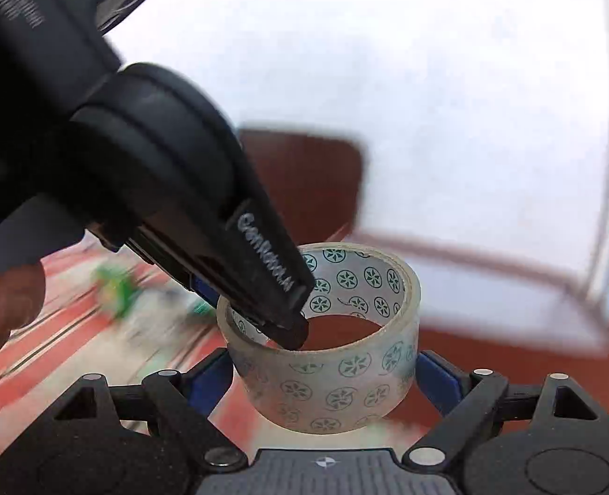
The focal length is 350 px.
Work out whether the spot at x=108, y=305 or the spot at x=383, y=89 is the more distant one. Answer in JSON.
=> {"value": "spot at x=383, y=89"}
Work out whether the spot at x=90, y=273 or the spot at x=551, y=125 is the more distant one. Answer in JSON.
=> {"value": "spot at x=90, y=273"}
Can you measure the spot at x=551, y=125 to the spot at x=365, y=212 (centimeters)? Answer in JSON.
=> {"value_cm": 32.0}
